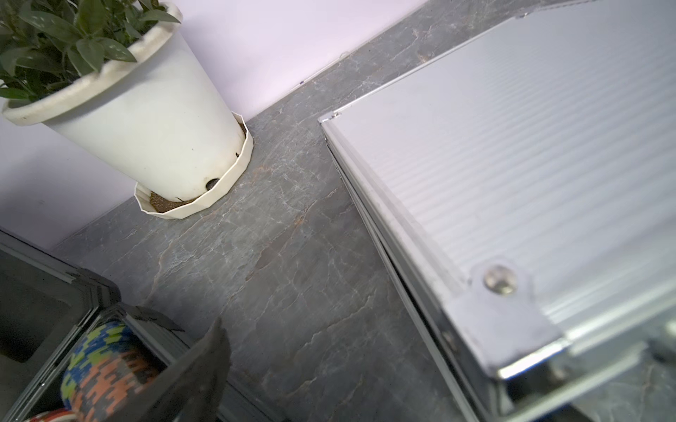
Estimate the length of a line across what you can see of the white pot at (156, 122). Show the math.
Physical span ≈ 13.7 cm
Edges: (96, 73), (162, 196)
Span in pixels = sqrt((162 - 96)^2 + (196 - 73)^2) = 140 px
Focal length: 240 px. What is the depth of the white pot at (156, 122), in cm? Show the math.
Distance = focal length * physical span / span in pixels = 240 * 13.7 / 140 = 23.5 cm
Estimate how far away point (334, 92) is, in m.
0.333
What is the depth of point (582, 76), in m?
0.105
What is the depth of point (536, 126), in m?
0.097
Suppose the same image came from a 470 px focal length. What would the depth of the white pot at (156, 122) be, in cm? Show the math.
Distance = focal length * physical span / span in pixels = 470 * 13.7 / 140 = 46.0 cm
